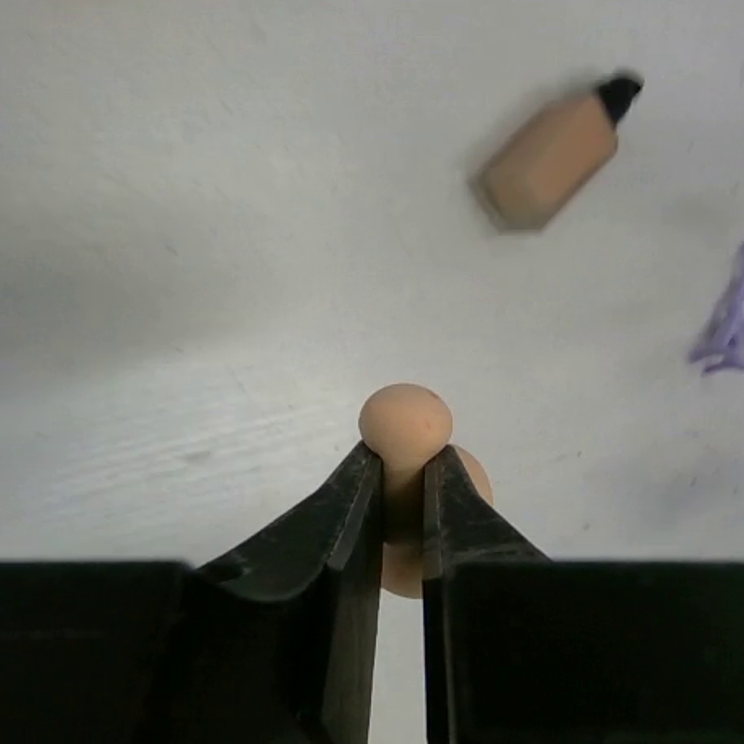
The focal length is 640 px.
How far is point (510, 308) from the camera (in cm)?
31.9
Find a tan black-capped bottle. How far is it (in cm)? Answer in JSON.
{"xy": [567, 142], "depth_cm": 27.9}
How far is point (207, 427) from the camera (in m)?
0.26
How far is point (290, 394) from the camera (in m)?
0.27
